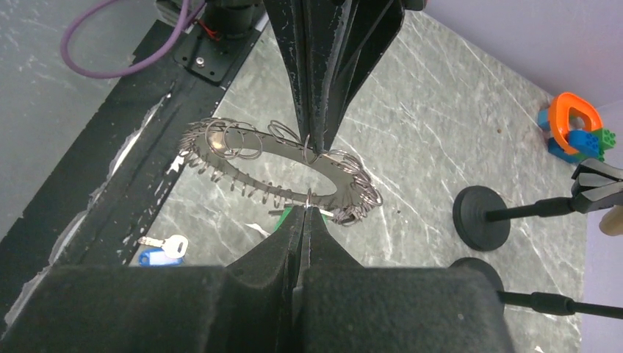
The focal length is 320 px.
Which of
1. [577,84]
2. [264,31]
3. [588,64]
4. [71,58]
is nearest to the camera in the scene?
[71,58]

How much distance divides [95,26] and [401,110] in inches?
18.06

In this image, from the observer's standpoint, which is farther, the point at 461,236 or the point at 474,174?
the point at 474,174

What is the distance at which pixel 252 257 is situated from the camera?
0.088 m

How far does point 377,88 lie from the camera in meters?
0.536

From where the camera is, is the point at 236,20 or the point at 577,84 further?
the point at 577,84

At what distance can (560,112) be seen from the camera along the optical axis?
0.615 meters

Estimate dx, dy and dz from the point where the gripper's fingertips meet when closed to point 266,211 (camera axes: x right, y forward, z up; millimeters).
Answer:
(-62, 278, -30)

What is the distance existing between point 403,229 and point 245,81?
0.324 m

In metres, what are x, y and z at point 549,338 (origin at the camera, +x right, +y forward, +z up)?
(0.387, 0.525, -0.272)

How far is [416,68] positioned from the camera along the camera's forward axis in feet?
1.889

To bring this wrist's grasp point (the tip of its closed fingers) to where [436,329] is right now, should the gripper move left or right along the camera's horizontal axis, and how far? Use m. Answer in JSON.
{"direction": "right", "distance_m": 0.017}

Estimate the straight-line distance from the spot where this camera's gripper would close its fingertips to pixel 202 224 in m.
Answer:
0.287

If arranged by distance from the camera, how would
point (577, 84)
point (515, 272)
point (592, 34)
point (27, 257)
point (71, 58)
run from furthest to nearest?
point (577, 84)
point (592, 34)
point (515, 272)
point (71, 58)
point (27, 257)

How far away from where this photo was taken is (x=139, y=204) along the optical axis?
1.243 ft

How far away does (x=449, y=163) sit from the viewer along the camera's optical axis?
0.546 meters

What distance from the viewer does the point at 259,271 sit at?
0.075 m

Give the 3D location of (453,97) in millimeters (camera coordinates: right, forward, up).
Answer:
(252, 587, 143)

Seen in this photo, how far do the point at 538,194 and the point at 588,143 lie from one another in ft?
0.429

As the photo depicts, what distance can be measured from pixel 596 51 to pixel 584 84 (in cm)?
8.8

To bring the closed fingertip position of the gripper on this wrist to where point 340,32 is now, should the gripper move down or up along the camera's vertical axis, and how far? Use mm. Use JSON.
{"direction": "up", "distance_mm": 72}

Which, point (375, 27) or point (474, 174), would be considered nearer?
point (375, 27)

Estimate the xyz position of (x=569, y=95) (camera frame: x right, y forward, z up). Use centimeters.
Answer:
(50.9, 63.6, 15.9)

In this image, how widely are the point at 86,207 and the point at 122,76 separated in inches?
6.67

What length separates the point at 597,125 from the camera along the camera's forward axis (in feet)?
2.100

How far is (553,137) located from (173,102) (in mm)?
697

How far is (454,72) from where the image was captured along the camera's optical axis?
60.4cm
